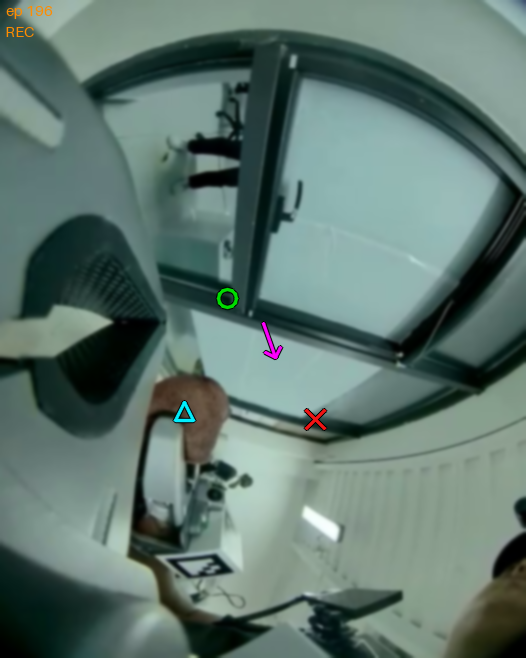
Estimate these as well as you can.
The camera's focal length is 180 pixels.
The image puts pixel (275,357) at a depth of 121.2 cm.
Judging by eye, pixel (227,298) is 88.4 cm from the camera.
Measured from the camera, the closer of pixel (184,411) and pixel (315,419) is pixel (184,411).
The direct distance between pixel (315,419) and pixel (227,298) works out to 192.4 cm.
